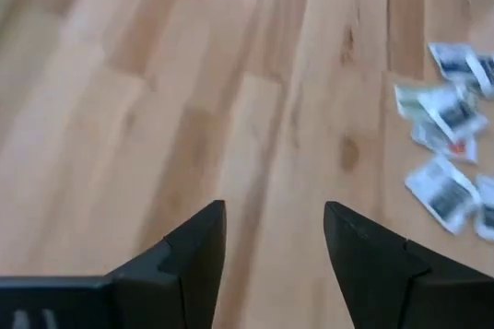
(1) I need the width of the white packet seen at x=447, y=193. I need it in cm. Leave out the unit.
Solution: 5.4
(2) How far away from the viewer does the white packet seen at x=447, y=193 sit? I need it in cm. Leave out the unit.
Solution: 25.5
